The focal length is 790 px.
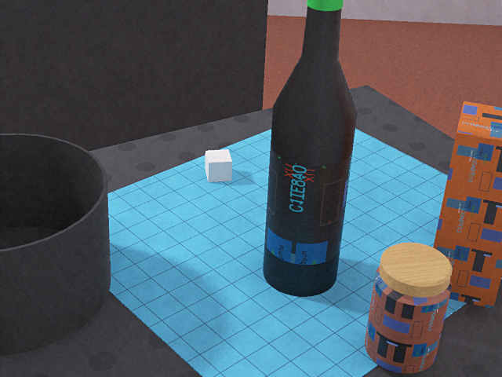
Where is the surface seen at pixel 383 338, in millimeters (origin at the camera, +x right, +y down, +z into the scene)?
(114, 128, 679)

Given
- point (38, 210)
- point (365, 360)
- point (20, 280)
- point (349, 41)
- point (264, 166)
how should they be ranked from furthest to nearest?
point (349, 41)
point (264, 166)
point (38, 210)
point (365, 360)
point (20, 280)

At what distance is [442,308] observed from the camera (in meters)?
0.661

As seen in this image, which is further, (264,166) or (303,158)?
(264,166)

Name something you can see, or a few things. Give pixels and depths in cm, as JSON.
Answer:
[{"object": "box", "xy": [474, 207], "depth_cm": 72.4}, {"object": "jar", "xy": [408, 307], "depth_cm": 65.0}]

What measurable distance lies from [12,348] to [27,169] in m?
0.202

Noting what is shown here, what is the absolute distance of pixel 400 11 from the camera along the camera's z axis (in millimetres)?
3976

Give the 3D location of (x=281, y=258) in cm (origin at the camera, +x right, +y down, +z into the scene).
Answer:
(2.9, 6.8, 76.3)

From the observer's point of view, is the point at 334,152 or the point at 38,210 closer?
the point at 334,152

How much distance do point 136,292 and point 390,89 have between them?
2681 millimetres

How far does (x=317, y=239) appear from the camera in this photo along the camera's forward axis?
2.437 feet

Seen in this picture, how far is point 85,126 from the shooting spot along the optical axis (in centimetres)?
134.3

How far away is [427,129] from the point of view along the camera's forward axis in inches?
42.82

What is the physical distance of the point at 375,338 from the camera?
689 mm

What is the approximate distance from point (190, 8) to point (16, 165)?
611 mm

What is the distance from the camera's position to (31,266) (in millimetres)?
654

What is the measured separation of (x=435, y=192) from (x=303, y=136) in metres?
0.325

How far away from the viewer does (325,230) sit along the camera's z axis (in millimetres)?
740
